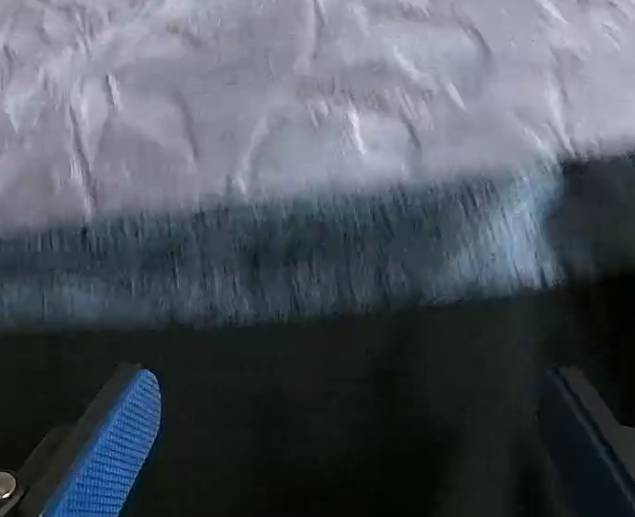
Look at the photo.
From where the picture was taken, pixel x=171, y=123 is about 0.16 m away.
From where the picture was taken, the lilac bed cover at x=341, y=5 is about 0.16 m away.
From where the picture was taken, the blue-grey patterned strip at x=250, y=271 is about 0.14 m away.
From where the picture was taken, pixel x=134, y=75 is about 0.17 m away.
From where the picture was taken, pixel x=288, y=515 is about 0.13 m away.
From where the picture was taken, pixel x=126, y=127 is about 0.16 m away.
